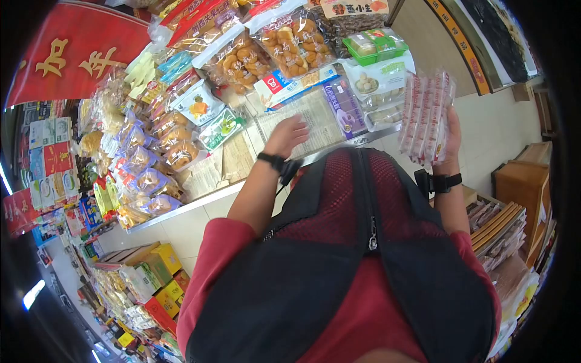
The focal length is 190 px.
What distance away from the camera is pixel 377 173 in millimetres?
252

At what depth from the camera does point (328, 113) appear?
0.525 m

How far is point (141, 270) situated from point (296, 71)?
2010mm

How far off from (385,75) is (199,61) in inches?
19.85

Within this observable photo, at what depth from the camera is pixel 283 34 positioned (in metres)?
0.349

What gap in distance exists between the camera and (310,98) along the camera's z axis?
52.7 cm

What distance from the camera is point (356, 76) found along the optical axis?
0.385m

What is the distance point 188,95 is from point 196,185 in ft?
1.174

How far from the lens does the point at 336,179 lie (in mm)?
269

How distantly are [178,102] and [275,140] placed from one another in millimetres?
374

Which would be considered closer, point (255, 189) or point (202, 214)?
point (255, 189)

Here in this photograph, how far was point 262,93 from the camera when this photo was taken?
1.661 feet

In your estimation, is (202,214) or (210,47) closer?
(210,47)

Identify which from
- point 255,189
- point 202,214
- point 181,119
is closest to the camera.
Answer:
point 255,189

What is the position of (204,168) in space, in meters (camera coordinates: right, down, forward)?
(-0.289, -0.037, 0.671)

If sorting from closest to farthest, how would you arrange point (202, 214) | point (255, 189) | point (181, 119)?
point (255, 189), point (181, 119), point (202, 214)

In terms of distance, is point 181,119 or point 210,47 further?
point 181,119

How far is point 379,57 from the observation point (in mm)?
333

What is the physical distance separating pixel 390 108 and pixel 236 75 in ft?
1.448

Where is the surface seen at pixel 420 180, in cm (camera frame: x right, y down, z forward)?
(30.0, 0.4, 31.6)

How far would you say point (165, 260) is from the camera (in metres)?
1.546

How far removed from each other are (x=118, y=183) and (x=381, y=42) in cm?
118.4

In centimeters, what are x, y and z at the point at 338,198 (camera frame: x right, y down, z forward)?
(7.9, 2.7, 24.2)
